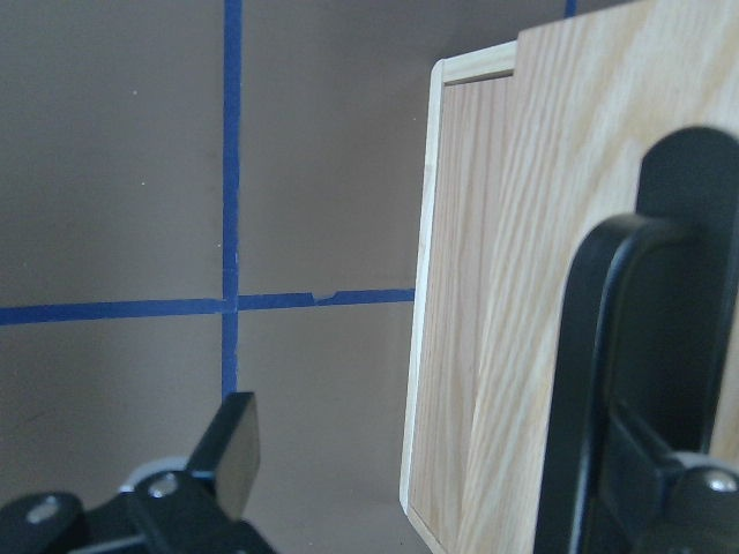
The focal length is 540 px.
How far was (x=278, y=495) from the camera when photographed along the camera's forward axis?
1.276 feet

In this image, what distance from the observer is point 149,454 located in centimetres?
34.3

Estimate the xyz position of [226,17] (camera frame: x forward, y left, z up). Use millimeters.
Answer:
(302, 85, 144)

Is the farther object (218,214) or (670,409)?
(218,214)

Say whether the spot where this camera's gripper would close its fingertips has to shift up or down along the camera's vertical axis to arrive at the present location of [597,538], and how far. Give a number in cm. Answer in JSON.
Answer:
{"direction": "down", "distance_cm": 2.6}

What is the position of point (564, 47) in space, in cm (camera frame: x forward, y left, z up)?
(20.5, -7.0, 8.7)

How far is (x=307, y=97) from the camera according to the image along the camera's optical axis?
33.0cm

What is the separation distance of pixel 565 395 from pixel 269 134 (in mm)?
247

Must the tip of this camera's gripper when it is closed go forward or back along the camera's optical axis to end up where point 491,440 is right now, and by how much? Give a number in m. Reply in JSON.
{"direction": "forward", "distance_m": 0.085}

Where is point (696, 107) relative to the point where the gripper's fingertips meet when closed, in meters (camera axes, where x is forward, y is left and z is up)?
(0.004, -0.085, 0.089)

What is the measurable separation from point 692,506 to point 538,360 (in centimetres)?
12.7

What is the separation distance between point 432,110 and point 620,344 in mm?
262

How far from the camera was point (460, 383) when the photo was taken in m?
0.343

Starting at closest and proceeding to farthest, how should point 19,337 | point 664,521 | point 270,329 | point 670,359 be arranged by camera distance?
point 664,521, point 670,359, point 19,337, point 270,329

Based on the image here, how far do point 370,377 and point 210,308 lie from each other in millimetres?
127

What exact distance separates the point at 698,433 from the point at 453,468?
0.228m

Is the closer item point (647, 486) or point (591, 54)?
point (647, 486)

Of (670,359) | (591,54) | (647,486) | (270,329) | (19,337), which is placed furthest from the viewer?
(270,329)

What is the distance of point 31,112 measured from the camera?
0.276 m

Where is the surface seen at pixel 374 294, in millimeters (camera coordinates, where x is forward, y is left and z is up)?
(380, 3, -14)

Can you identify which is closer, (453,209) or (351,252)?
(453,209)

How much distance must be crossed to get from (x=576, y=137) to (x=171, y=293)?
0.242 m

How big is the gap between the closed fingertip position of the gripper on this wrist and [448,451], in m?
0.215

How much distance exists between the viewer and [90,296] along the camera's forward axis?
1.010 ft

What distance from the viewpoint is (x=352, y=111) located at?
13.50 inches

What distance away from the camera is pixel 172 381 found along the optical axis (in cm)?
33.8

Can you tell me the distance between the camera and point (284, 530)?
1.306 feet
